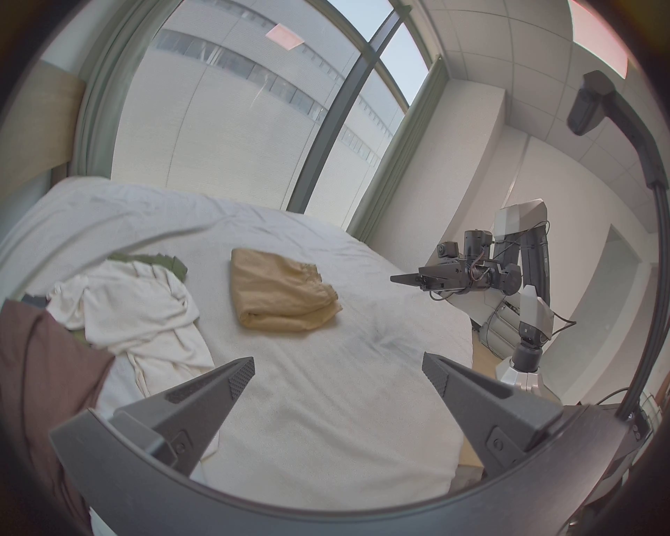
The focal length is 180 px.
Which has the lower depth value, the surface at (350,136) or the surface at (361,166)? the surface at (350,136)
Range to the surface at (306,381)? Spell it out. twenty-six centimetres
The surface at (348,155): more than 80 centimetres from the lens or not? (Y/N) Y
